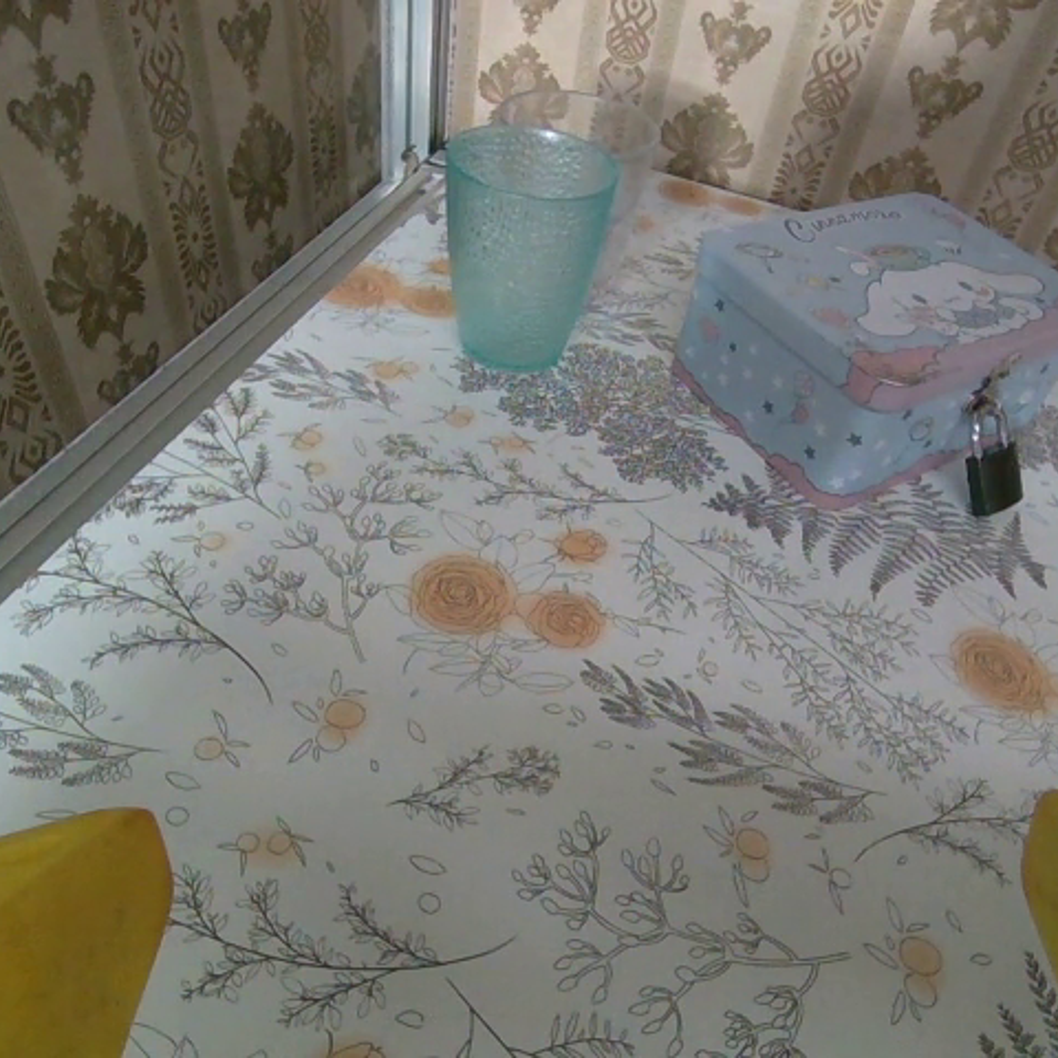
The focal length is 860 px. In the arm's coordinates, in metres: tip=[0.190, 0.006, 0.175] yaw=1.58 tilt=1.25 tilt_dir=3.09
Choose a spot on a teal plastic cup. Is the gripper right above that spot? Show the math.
Teal plastic cup: pixel (523, 263)
Going straight down, the gripper lands: below the picture
Error right in the picture ≈ -0.010 m
Error up in the picture ≈ 0.309 m
Picture right, in the arm's axes = (cos(yaw), sin(yaw)) = (cos(1.58), sin(1.58)) = (-0.009, 1.000)
Picture up, in the arm's axes = (-sin(yaw), cos(yaw)) = (-1.000, -0.009)
Move = error right × picture right + error up × picture up = -0.010 × (-0.009, 1.000) + 0.309 × (-1.000, -0.009) = (-0.309, -0.013) m
New position = tip + move = (0.190, 0.006) + (-0.309, -0.013) = (-0.119, -0.007) m
Distance to move = √((-0.309)² + (-0.013)²) = 0.309 m
Lined up (within 0.02 m)? 0.309 ≥ 0.02, so no
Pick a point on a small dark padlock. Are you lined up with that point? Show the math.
Small dark padlock: pixel (995, 468)
Going straight down, the gripper lands: below the picture
Error right in the picture ≈ 0.219 m
Error up in the picture ≈ 0.263 m
Picture right, in the arm's axes = (cos(yaw), sin(yaw)) = (cos(1.58), sin(1.58)) = (-0.009, 1.000)
Picture up, in the arm's axes = (-sin(yaw), cos(yaw)) = (-1.000, -0.009)
Move = error right × picture right + error up × picture up = 0.219 × (-0.009, 1.000) + 0.263 × (-1.000, -0.009) = (-0.265, 0.217) m
New position = tip + move = (0.190, 0.006) + (-0.265, 0.217) = (-0.075, 0.223) m
Distance to move = √((-0.265)² + 0.217²) = 0.343 m
Lined up (within 0.02 m)? 0.343 ≥ 0.02, so no
